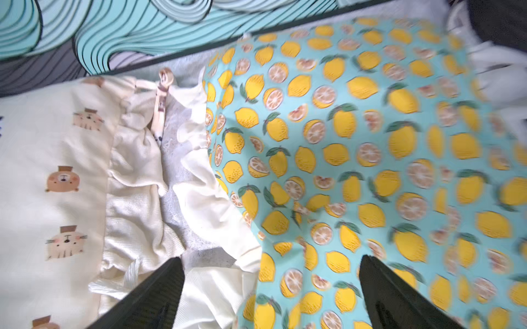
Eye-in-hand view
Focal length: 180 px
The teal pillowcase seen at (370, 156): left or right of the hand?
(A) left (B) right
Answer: B
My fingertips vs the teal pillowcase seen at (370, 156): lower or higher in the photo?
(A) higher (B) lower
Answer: B
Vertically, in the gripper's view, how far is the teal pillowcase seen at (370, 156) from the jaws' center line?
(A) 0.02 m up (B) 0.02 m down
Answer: A
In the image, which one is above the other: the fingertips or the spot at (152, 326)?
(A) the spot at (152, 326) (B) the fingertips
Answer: B
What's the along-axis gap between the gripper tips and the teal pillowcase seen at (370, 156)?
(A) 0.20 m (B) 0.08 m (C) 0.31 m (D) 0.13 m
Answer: B
